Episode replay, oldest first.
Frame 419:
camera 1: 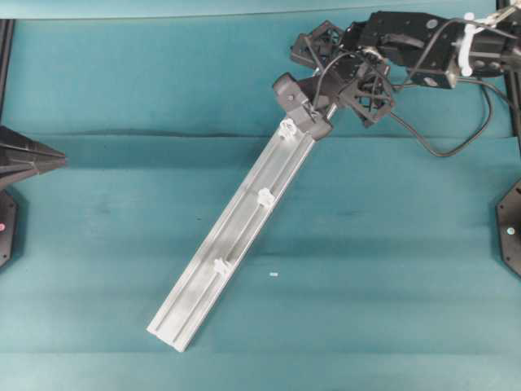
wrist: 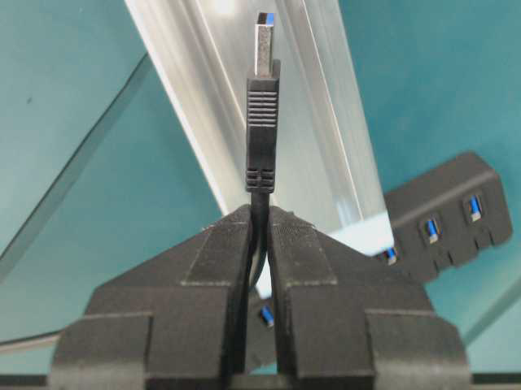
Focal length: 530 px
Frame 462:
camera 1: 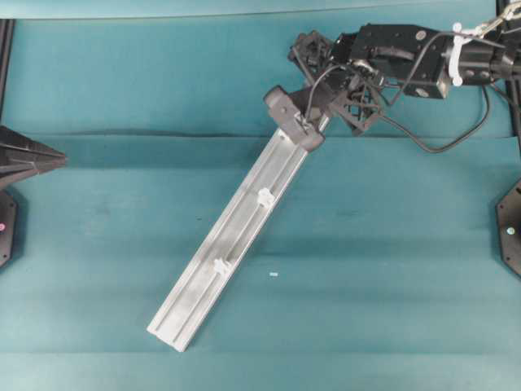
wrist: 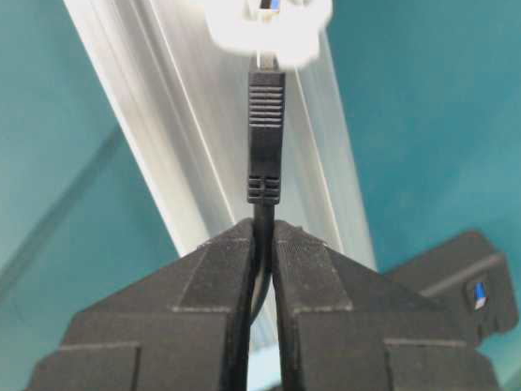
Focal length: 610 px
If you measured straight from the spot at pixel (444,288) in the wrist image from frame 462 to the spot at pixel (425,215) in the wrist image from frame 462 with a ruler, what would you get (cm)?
approximately 2.9 centimeters

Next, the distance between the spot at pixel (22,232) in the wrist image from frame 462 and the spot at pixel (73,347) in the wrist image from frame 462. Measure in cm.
approximately 13.4 centimeters

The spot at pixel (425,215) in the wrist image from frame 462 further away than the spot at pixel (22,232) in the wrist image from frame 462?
yes

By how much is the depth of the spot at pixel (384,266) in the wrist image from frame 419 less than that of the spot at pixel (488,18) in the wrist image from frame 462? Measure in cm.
10.0 centimeters

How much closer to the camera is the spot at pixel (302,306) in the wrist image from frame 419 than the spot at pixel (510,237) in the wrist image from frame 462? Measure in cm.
16.8 centimeters

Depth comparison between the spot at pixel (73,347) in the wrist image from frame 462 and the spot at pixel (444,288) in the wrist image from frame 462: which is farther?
the spot at pixel (444,288) in the wrist image from frame 462

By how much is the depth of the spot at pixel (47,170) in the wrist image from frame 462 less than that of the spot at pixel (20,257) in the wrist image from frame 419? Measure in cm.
3.1 centimeters

